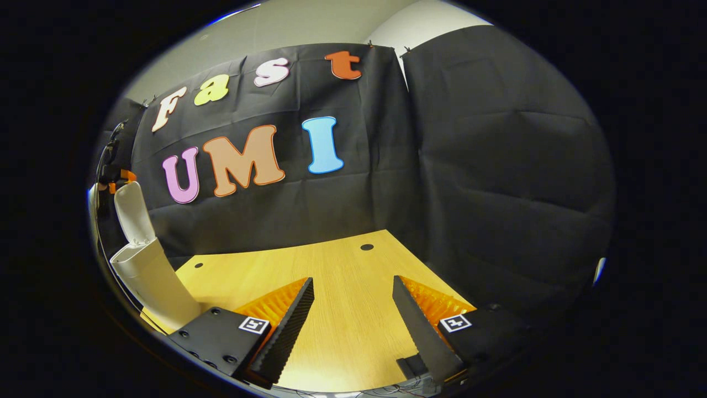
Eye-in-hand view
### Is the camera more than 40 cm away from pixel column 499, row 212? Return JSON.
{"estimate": true}

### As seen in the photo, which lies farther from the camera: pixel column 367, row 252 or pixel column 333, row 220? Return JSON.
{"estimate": "pixel column 333, row 220"}

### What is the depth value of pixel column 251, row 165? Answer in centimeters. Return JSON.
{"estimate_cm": 75}

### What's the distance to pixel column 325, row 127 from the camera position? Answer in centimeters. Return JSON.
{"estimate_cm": 78}

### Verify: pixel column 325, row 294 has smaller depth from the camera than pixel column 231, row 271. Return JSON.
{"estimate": true}

